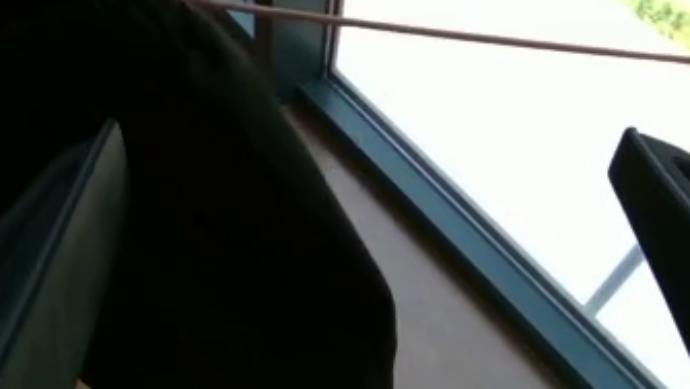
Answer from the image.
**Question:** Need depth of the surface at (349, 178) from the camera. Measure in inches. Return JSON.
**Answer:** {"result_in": 62.3}

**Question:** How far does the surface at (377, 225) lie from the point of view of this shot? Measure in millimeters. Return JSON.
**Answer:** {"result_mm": 1506}

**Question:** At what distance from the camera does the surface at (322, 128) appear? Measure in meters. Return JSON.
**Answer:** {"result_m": 1.670}

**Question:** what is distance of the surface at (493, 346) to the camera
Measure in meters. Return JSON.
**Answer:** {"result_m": 1.361}

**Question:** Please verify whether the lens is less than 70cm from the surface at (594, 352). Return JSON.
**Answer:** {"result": false}

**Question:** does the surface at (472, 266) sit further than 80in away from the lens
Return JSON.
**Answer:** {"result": false}

